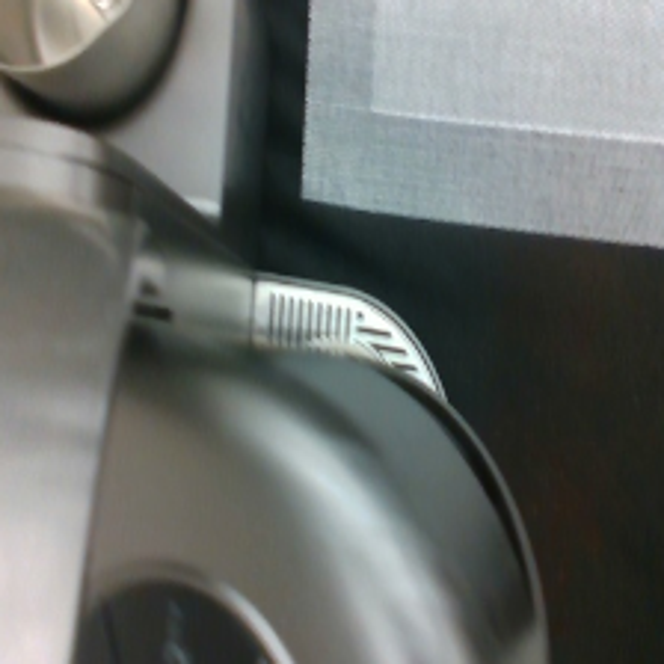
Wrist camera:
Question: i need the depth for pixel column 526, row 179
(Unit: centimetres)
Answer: 45.1 cm

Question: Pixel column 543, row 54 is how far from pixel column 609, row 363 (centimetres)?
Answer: 13.3 cm

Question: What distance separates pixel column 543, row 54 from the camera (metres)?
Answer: 0.453 m

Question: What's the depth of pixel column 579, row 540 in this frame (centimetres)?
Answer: 44.6 cm

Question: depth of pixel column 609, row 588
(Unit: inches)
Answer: 17.5 in

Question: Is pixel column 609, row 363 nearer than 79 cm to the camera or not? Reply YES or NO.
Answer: YES

